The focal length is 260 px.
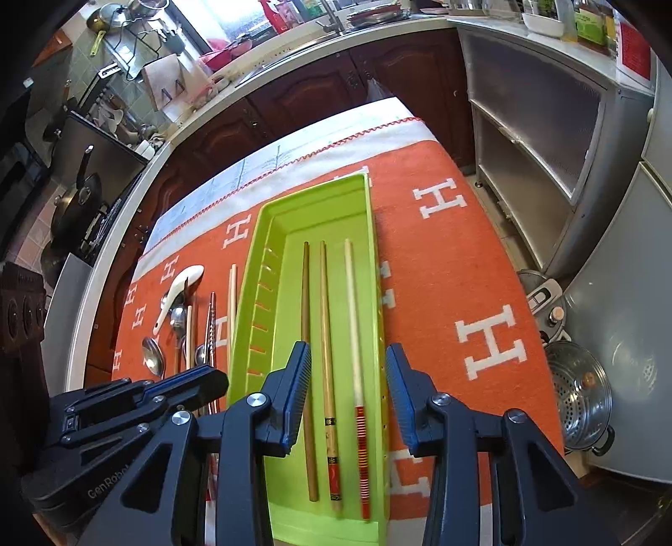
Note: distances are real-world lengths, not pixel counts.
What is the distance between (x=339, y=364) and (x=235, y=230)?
25.5 cm

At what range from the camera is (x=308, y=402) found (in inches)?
7.55

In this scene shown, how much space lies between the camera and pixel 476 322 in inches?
6.86

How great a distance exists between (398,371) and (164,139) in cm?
127.2

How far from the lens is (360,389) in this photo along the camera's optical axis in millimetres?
181

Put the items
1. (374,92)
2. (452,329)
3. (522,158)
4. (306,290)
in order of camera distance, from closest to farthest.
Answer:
(452,329), (306,290), (522,158), (374,92)

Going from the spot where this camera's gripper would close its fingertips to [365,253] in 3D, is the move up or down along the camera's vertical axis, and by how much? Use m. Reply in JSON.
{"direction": "up", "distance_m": 0.069}

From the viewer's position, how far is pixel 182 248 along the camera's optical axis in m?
0.39

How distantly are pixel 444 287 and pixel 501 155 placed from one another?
31.32 inches

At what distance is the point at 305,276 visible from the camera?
0.25 m

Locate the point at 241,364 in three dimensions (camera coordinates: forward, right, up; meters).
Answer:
(0.188, -0.085, -0.061)

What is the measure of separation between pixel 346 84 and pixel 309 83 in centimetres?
12.2

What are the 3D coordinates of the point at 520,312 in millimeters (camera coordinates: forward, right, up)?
(163, 131, -18)

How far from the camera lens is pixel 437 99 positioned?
709 millimetres

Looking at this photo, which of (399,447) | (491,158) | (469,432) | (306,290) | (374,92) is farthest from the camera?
(491,158)

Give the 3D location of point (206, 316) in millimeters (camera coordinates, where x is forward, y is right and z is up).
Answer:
(287, -176, -34)

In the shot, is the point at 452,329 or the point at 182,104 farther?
the point at 182,104

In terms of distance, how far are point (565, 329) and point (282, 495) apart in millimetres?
771

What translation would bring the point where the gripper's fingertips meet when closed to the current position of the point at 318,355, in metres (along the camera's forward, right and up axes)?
(0.080, -0.026, -0.019)

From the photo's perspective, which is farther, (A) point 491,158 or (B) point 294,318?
(A) point 491,158

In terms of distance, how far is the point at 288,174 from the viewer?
13.95 inches

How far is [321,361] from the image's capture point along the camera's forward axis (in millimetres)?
207

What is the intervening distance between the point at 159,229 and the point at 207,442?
65.1 centimetres

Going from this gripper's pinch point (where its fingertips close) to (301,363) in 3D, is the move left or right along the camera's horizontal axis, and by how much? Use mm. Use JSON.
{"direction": "left", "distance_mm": 21}

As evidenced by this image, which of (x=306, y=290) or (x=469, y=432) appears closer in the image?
(x=469, y=432)

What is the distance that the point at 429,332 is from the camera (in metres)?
0.19

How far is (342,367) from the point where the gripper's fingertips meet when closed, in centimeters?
7.2
